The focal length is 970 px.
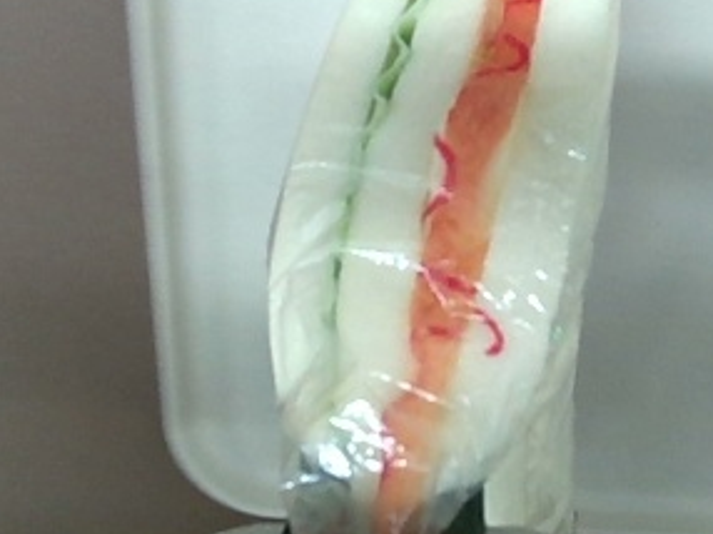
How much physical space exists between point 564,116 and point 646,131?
14.6 centimetres

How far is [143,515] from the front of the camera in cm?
36.4

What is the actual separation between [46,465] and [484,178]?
27.0cm

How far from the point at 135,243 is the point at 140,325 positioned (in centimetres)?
2.9

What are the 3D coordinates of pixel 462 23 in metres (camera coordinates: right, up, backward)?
(0.017, 0.040, -0.155)

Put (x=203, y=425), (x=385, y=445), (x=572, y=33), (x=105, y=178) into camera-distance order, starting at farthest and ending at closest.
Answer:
1. (x=203, y=425)
2. (x=105, y=178)
3. (x=572, y=33)
4. (x=385, y=445)

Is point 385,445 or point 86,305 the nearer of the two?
point 385,445

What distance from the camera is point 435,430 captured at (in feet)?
0.41

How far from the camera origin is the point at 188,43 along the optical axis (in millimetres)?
292

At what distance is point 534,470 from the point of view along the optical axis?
0.474 ft

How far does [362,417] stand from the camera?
5.04 inches

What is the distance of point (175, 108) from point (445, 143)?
6.85 inches

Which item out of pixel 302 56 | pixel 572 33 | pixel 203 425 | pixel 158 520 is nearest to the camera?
pixel 572 33

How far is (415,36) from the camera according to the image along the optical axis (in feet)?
0.51

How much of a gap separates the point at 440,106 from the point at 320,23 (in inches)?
5.71

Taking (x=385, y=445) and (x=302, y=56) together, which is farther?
(x=302, y=56)

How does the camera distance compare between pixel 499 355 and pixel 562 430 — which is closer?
pixel 499 355

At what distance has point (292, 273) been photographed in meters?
0.14

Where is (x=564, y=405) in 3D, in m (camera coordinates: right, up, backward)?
(0.032, -0.021, -0.148)

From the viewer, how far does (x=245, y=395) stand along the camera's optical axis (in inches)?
13.19

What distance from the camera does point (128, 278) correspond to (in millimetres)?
328

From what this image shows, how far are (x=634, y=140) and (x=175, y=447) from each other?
7.21 inches

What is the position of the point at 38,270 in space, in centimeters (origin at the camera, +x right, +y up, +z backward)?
(-10.3, 0.0, -33.3)
